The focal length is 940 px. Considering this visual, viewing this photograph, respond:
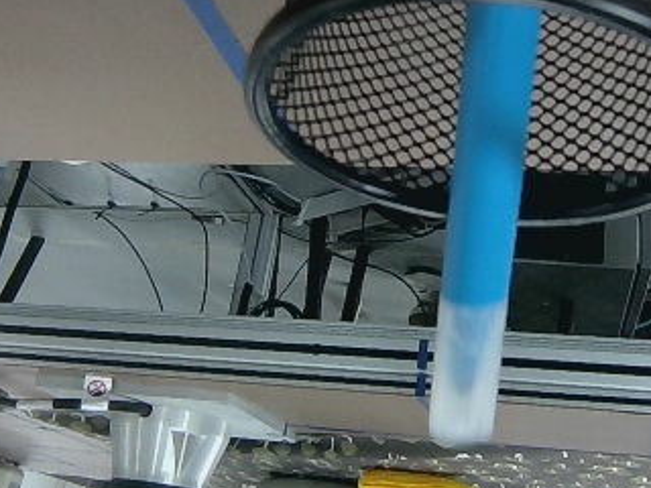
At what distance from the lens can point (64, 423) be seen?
1.50 m

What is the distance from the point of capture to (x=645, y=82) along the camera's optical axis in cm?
18.5

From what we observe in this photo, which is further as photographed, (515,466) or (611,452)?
(515,466)

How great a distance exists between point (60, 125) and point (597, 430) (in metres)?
0.76

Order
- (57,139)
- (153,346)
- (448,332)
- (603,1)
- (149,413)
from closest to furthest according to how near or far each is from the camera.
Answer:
1. (603,1)
2. (448,332)
3. (57,139)
4. (153,346)
5. (149,413)

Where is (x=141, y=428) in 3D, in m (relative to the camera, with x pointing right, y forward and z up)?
(-0.223, 1.194, -0.223)

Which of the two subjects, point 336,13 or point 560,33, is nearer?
point 336,13

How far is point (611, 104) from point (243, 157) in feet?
0.87

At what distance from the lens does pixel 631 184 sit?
195mm

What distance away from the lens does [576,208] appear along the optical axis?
20.5 centimetres

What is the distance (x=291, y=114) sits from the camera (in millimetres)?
193

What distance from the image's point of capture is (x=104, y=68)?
0.38m

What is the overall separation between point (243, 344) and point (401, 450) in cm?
36.9

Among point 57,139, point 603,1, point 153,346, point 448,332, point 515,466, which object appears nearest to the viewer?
point 603,1

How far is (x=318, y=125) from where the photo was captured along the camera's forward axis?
0.20 m

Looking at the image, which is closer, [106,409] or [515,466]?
[106,409]

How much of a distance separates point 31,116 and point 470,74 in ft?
1.05

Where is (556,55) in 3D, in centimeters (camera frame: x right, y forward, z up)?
(5.0, 20.0, 4.1)

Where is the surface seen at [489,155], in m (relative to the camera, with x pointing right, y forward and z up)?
(0.028, 0.158, 0.015)

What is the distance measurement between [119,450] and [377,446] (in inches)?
13.53

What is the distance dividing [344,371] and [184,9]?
73.7 cm

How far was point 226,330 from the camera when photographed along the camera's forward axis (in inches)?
42.56

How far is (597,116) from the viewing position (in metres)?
0.20
